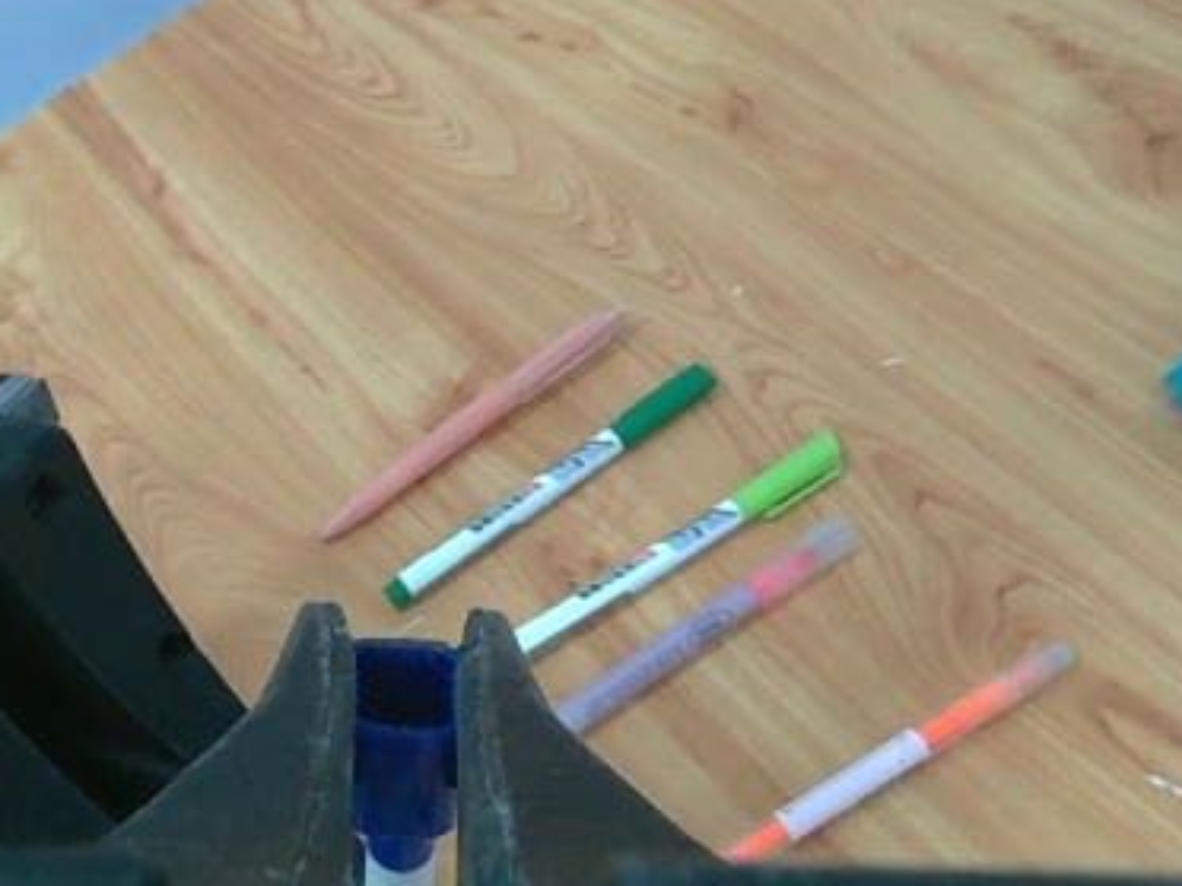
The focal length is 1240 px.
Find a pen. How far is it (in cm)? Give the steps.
Location: (675, 398)
Endpoints: (392, 598), (707, 373)
Size in the image = √((707 − 392)² + (598 − 373)²) = 387 px
Real size ≈ 13.9 cm
Depth = focal length × real size ÷ size in the image = 1240 × 13.9 ÷ 387 = 44.5 cm
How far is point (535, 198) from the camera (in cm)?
52.5
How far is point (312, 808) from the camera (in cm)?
8.7
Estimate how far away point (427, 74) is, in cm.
58.6
